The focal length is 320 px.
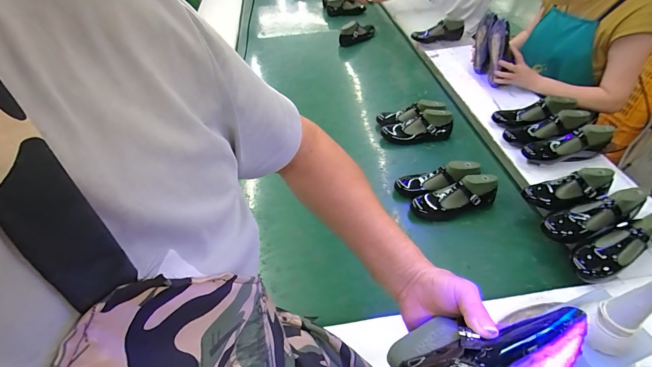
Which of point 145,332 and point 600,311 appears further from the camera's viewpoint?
point 600,311

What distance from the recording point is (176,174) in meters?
0.202

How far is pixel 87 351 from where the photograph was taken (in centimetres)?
14.7

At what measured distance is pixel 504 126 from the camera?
1.025 m

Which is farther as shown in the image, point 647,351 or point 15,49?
point 647,351

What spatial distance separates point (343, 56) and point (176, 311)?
1.659 metres

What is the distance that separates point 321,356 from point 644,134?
188.4 centimetres

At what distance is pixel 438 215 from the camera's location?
0.855m

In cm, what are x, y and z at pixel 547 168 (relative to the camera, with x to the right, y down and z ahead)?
(61.0, -4.2, 89.5)

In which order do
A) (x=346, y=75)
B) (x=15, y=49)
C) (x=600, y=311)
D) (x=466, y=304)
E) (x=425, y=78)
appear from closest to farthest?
1. (x=15, y=49)
2. (x=466, y=304)
3. (x=600, y=311)
4. (x=425, y=78)
5. (x=346, y=75)

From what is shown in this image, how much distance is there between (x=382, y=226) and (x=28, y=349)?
0.335 m

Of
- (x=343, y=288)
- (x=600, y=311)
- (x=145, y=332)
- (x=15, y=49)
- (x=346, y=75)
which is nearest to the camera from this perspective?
(x=15, y=49)

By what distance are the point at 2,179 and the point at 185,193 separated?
9.0 cm

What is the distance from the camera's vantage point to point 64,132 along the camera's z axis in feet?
0.489

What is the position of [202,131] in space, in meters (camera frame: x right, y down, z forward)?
(-0.084, -0.035, 0.221)

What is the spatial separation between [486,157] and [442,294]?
30.74 inches

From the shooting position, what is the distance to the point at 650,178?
1.434m

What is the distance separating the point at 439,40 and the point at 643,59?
30.17 inches

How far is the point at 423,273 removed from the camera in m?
0.375

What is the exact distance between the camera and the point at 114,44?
0.176 metres

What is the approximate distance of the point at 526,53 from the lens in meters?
1.242

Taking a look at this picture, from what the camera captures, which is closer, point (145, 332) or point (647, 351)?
point (145, 332)

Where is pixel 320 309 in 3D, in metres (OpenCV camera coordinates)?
(-0.012, 0.273, 0.705)
